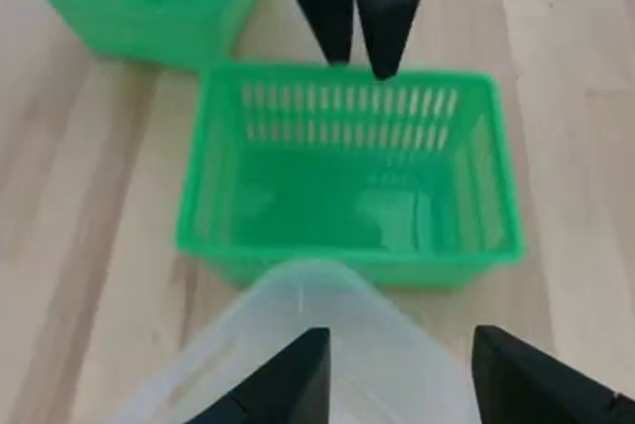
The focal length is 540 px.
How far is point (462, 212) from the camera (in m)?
0.29
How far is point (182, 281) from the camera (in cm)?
27.7
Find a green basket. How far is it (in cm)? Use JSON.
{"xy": [352, 167], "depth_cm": 31.5}
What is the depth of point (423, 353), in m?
0.27
